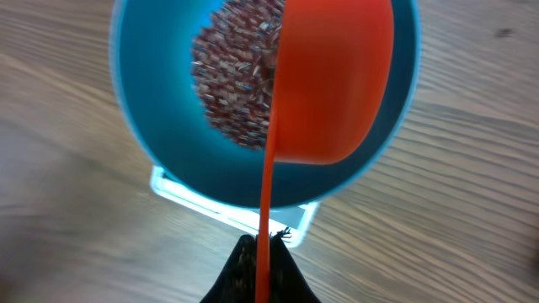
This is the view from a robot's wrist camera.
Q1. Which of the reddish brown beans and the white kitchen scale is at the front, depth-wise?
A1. The reddish brown beans

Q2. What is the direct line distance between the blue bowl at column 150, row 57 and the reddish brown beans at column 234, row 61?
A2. Approx. 0.057 m

